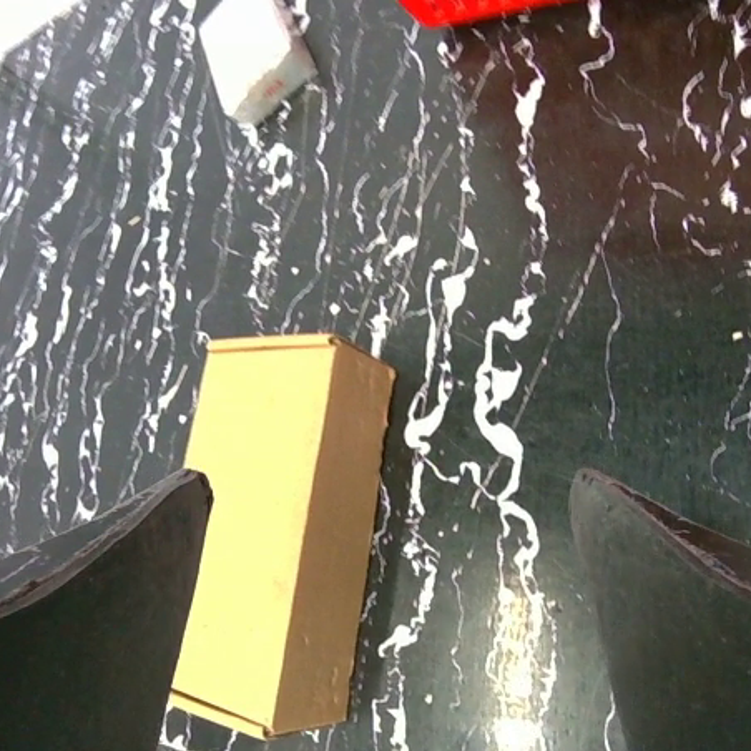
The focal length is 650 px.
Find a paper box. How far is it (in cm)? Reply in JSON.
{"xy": [284, 532], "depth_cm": 29.6}
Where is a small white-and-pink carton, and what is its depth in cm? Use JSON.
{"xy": [256, 58], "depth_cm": 45.0}
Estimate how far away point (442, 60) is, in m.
0.39
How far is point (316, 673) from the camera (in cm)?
29.8
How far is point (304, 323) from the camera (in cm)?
39.8
